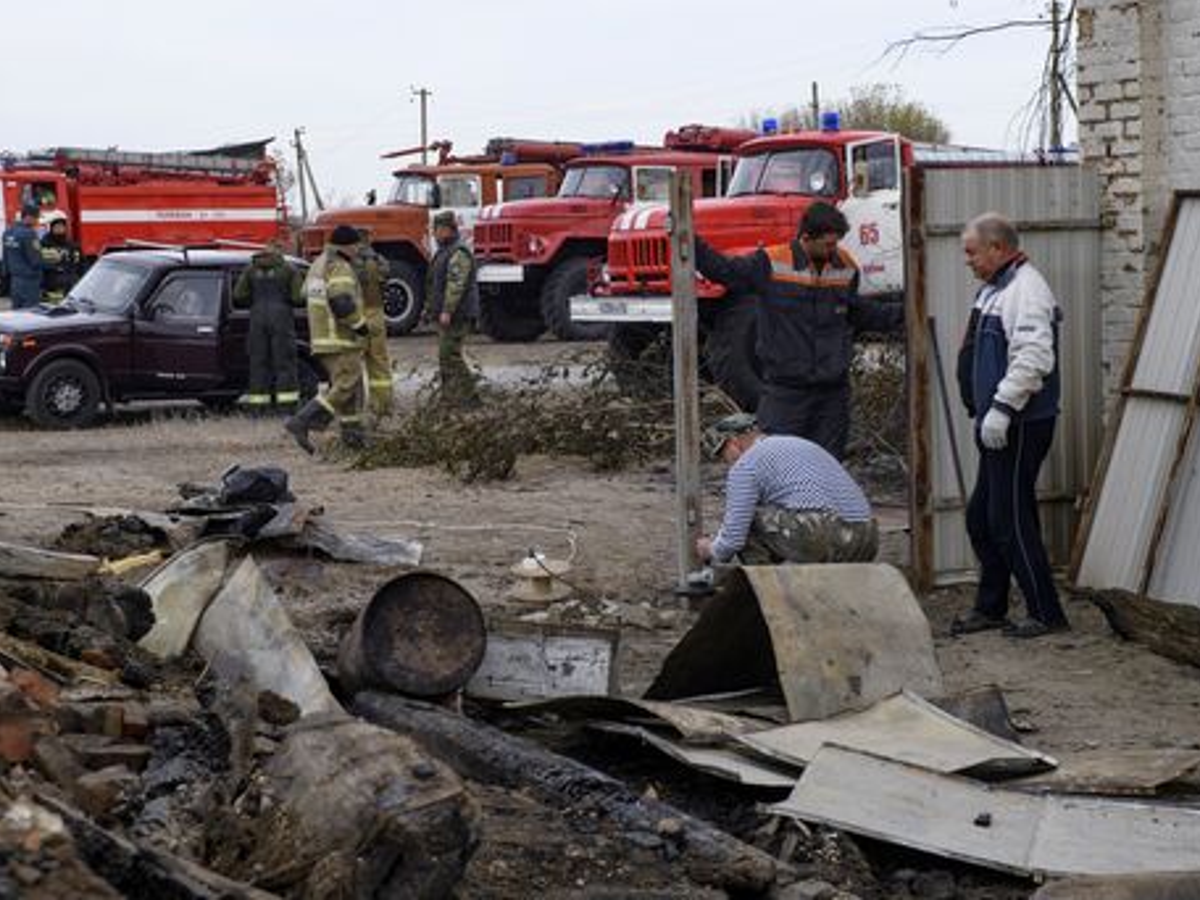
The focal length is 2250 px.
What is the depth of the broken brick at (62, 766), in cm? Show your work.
Opposite edges: (35, 740), (77, 782)
True size ≈ 16.1 cm
Size in pixels = √((77 − 35)² + (782 − 740)²) = 59 px
Depth = focal length × true size ÷ size in pixels = 2250 × 16.1 ÷ 59 = 614.0 cm
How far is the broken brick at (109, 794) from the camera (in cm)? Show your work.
Opposite edges: (74, 784), (137, 784)
True size ≈ 16.5 cm
Size in pixels = 137 − 74 = 63 px
Depth = focal length × true size ÷ size in pixels = 2250 × 16.5 ÷ 63 = 589.3 cm
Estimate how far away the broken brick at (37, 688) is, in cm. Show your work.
Opposite edges: (12, 671), (58, 704)
True size ≈ 17.8 cm
Size in pixels = √((58 − 12)² + (704 − 671)²) = 57 px
Depth = focal length × true size ÷ size in pixels = 2250 × 17.8 ÷ 57 = 702.6 cm
